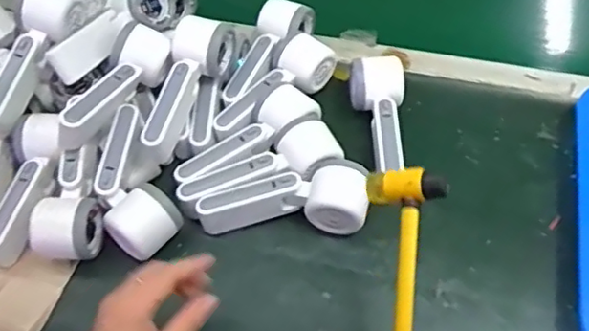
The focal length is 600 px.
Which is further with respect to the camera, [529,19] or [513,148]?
[529,19]

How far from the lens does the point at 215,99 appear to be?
668mm

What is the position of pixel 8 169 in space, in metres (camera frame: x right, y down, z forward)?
(-0.304, 0.005, 0.639)

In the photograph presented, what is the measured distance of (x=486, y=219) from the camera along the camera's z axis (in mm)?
606

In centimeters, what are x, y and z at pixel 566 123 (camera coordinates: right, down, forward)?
(29.9, -4.6, 66.3)

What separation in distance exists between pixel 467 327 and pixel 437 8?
1.206 meters

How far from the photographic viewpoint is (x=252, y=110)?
645mm

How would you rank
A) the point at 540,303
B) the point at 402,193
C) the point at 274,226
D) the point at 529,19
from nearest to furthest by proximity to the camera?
the point at 402,193 → the point at 540,303 → the point at 274,226 → the point at 529,19

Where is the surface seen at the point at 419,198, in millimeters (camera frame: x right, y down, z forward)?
(95, 25, 461)

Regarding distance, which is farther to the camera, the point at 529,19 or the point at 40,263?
the point at 529,19

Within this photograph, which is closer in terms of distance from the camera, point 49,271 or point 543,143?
point 49,271

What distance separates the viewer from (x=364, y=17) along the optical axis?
5.073 ft

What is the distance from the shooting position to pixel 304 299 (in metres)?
0.562

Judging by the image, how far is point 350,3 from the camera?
149.3cm

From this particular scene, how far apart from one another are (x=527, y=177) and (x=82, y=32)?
19.40 inches

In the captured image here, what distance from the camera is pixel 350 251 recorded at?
585 millimetres

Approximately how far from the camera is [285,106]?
63.7 centimetres

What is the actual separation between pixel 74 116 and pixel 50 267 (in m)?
0.148

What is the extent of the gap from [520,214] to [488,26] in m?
1.175

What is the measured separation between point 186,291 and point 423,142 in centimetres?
30.5

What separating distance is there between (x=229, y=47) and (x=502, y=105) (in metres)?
0.318

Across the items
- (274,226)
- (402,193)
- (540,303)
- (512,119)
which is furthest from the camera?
(512,119)

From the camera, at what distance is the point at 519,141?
0.661m
